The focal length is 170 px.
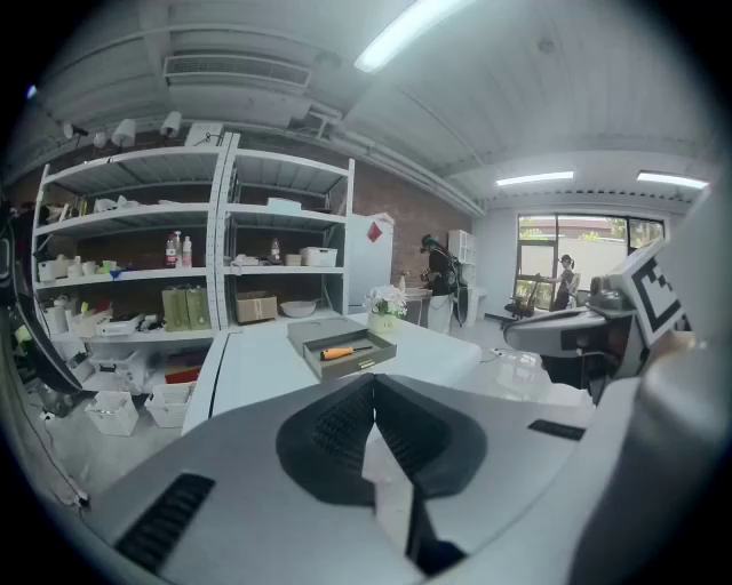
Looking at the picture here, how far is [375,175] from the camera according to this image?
223.7cm

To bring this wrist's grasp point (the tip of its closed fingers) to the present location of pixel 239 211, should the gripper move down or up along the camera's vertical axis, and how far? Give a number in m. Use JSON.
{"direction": "up", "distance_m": 0.589}

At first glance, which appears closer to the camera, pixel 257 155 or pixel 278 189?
pixel 257 155

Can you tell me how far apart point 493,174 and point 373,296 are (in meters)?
3.79

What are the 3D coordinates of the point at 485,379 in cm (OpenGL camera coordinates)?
(122.6, -92.3, -148.6)

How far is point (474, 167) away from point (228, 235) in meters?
3.56

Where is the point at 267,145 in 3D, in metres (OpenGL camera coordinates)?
(-1.098, 1.593, -1.373)

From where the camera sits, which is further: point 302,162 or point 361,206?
point 361,206

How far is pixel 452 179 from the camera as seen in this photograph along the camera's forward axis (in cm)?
297.5

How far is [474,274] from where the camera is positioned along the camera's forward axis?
3902 mm

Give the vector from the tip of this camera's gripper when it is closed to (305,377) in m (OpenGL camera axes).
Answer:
(-0.155, -0.149, -0.260)

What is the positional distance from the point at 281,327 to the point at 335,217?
3.240 feet

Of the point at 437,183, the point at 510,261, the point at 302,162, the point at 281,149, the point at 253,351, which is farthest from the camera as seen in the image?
the point at 510,261

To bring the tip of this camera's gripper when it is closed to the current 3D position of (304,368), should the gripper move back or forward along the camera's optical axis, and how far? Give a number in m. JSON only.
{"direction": "forward", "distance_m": 0.296}

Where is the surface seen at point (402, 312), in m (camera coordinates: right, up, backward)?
(0.129, -0.079, -0.649)

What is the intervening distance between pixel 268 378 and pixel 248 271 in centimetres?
95.0

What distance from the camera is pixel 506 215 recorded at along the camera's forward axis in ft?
11.42

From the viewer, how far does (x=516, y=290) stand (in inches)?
138.19

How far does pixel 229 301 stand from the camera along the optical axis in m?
1.39

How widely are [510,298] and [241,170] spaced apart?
509.0cm

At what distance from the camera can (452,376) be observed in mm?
422

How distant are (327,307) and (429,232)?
238.4 cm

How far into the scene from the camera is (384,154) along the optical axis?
6.307 feet

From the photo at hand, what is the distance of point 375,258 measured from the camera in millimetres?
1675

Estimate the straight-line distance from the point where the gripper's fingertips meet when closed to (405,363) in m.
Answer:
0.39

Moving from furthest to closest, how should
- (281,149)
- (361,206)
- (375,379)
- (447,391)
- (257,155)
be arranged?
(361,206), (281,149), (257,155), (375,379), (447,391)

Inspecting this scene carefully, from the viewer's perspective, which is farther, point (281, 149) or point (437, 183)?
point (437, 183)
